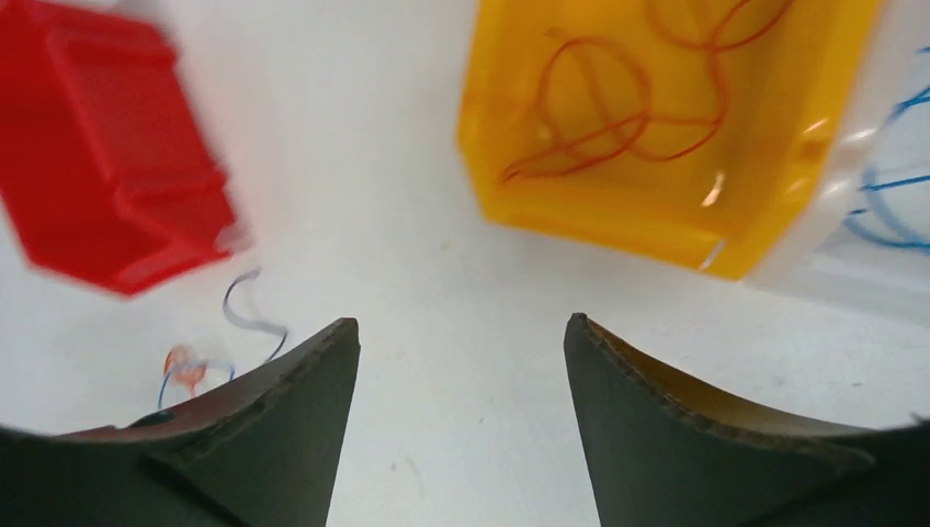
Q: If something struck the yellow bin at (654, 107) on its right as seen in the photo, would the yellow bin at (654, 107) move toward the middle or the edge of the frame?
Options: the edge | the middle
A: the middle
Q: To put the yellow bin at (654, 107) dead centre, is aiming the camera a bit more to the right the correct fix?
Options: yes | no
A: yes
